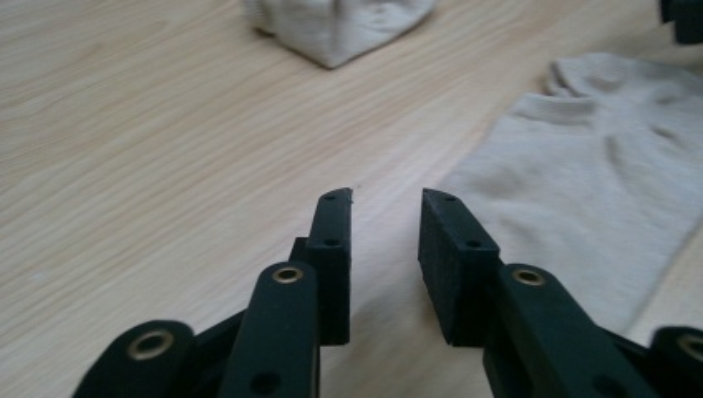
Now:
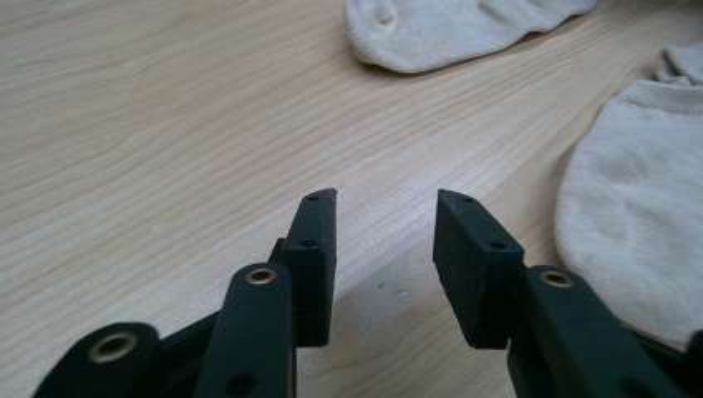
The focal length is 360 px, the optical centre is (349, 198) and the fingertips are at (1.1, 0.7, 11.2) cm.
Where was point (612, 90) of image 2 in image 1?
[506, 104]
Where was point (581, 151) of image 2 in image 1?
[453, 172]
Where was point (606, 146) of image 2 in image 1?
[478, 165]
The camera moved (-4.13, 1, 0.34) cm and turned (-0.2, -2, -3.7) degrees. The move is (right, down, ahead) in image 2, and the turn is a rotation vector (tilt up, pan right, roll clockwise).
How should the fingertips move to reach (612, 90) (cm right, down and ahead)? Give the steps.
In image 1: (506, 104)
Lens distortion: small
With the camera's turn undone = (506, 104) rotated by (0.2, 2, 3.7) degrees = (527, 112)
Disparity in x = 527 - 612 = -85 px
Pixels from centre = 527 - 349 = 178 px
Depth = (focal length * move right - pixels from centre * move ahead) / disparity = (360 * (-4.13) - 178 * 0.34) / (-85) = (-1486.8 - 60.52) / (-85) = -1547.32 / (-85) = 18.2 cm
Right of the camera = (x - centre x) * depth / focal length = (612 - 349) * 18.2 / 360 = 13.3 cm
Down from the camera = (y - centre y) * depth / focal length = (90 - 198) * 18.2 / 360 = -5.5 cm
From the fingertips = (right, down, depth) - fingertips = (13.3, -5.5, 18.2) - (1.1, 0.7, 11.2) = (12.2, -6.2, 7.0) cm
Would closing now pinch that exact spot? no
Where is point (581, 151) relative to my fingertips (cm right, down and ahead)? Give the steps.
In image 1: (453, 172)
Lens distortion: small
With the camera's turn undone = (453, 172) rotated by (0.2, 2, 3.7) degrees = (468, 178)
Disparity in x = 468 - 581 = -113 px
Pixels from centre = 468 - 349 = 119 px
Depth = (focal length * move right - pixels from centre * move ahead) / disparity = (360 * (-4.13) - 119 * 0.34) / (-113) = (-1486.8 - 40.46) / (-113) = -1527.26 / (-113) = 13.5 cm
Right of the camera = (x - centre x) * depth / focal length = (581 - 349) * 13.5 / 360 = 8.7 cm
Down from the camera = (y - centre y) * depth / focal length = (151 - 198) * 13.5 / 360 = -1.8 cm
From the fingertips = (right, down, depth) - fingertips = (8.7, -1.8, 13.5) - (1.1, 0.7, 11.2) = (7.6, -2.5, 2.3) cm
Would closing now pinch that exact spot? no
